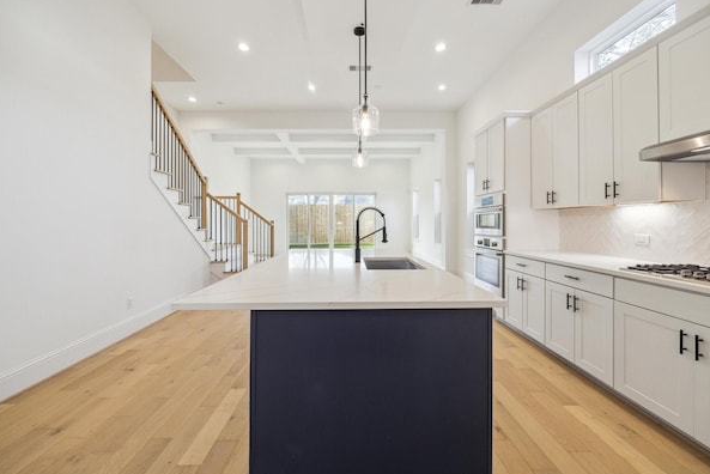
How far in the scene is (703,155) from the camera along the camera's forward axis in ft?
6.41

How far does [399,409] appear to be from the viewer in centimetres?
146

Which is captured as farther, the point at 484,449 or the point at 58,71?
the point at 58,71

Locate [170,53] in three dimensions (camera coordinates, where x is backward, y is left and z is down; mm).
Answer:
(-4694, 2564, -2557)

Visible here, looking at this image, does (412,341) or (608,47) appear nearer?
(412,341)

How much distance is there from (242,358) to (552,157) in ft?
11.6

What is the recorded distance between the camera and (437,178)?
8104 mm

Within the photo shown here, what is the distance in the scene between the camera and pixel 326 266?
236 cm

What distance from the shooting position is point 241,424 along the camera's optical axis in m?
2.07

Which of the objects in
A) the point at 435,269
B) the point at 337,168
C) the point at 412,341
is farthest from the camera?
the point at 337,168

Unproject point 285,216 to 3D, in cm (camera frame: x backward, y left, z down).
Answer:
(-1098, 224, -68)

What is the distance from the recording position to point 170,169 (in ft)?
15.6

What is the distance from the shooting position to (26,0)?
245 cm

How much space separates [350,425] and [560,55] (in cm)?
412

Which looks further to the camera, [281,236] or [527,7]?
[281,236]

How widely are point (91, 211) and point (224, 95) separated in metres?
3.84

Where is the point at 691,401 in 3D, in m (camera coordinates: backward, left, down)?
(-1.75, -1.71, 0.84)

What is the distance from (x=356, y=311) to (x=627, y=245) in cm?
266

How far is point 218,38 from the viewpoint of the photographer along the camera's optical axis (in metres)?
4.31

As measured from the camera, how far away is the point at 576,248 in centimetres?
343

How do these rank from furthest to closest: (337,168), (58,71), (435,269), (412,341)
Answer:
(337,168) > (58,71) > (435,269) > (412,341)

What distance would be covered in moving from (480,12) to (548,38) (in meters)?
0.83

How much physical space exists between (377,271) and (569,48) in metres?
3.24
